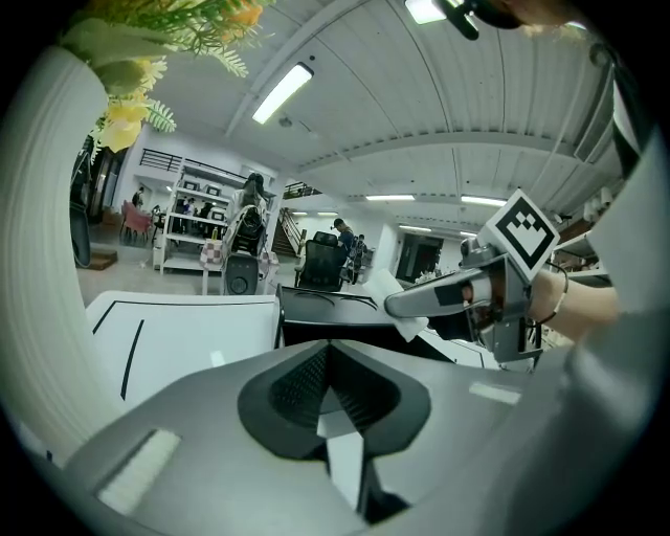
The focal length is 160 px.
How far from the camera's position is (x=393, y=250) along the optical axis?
5087mm

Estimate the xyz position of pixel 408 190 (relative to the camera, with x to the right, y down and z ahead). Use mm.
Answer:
(2002, -1910, 3576)

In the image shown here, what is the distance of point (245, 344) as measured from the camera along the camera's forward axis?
221 mm

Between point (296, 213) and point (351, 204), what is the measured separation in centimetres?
190.4

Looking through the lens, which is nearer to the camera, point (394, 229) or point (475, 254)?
point (475, 254)

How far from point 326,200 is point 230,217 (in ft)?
12.839

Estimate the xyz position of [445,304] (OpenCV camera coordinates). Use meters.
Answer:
(0.105, 0.036, 0.124)

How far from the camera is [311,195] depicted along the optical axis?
474.2cm

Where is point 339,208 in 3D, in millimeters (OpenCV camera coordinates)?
(298, -1797, 4910)

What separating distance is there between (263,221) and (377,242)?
3.991 meters

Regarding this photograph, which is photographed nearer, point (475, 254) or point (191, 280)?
point (475, 254)

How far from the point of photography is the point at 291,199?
4930 mm

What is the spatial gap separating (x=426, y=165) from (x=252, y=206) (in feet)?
10.021

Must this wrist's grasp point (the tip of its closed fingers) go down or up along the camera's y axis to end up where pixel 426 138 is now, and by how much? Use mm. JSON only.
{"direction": "up", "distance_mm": 1834}

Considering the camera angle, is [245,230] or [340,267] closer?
[245,230]

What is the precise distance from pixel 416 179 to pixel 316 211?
123.72 inches

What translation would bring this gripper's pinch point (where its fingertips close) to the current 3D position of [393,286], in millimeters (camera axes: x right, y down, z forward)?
(63, -29, 62)

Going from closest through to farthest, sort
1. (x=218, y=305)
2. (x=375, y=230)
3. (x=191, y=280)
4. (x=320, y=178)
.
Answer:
(x=218, y=305)
(x=191, y=280)
(x=320, y=178)
(x=375, y=230)

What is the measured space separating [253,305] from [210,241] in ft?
5.224

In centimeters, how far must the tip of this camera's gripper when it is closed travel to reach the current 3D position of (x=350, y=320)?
14.7

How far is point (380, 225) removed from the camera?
4.712m

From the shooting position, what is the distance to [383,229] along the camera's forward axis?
15.343 ft

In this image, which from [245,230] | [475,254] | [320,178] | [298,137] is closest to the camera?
[475,254]

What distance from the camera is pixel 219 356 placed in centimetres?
17.7

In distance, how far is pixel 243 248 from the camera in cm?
133.3

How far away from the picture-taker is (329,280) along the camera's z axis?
2.243 meters

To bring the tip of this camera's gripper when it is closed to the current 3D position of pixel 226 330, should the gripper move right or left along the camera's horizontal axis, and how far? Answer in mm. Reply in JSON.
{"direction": "left", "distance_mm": 192}
